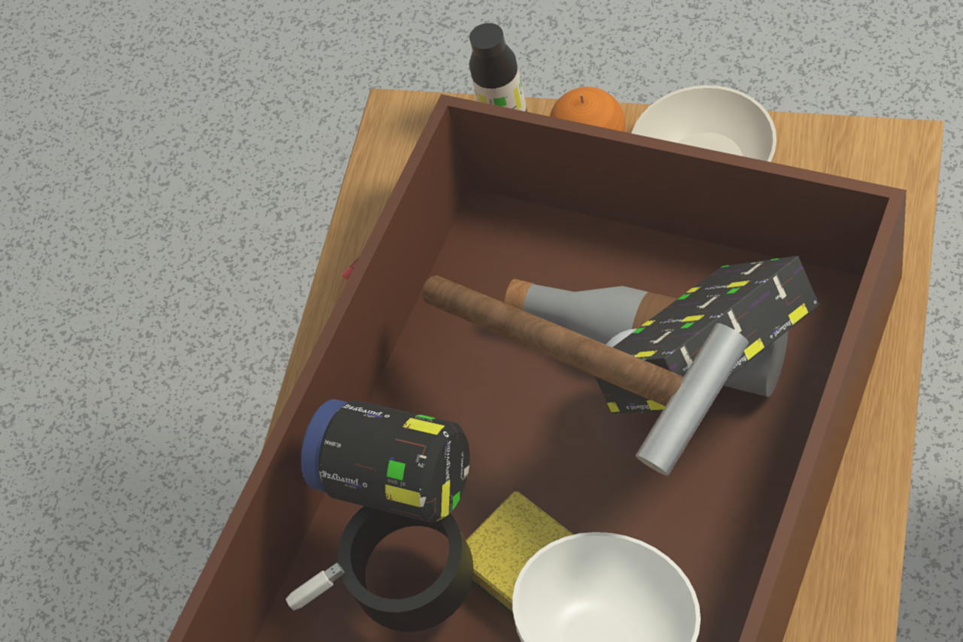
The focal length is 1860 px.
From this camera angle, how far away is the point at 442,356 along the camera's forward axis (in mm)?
1583

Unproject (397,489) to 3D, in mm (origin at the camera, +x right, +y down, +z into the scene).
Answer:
(-61, 122, 1354)

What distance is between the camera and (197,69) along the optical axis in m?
2.754

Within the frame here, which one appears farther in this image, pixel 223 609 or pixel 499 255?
pixel 499 255

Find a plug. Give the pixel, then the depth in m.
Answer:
[314, 587], 1.392 m

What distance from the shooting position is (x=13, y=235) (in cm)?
263.4

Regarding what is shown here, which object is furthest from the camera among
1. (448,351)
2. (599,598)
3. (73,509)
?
(73,509)

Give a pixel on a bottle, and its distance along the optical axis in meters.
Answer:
(495, 68), 1.636 meters

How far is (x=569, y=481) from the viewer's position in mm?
1498

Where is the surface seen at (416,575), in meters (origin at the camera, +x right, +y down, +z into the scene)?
(-0.051, 0.201, 1.473)

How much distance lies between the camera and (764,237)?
5.139ft

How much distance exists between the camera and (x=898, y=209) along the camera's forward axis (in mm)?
1450

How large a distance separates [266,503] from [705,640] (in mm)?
348

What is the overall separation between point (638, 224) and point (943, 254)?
875 millimetres

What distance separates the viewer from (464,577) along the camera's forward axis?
1.408m

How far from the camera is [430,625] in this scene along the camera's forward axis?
55.73 inches

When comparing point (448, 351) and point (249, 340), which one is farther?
point (249, 340)

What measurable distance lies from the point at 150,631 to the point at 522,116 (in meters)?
0.984

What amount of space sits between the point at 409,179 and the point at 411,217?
0.036m
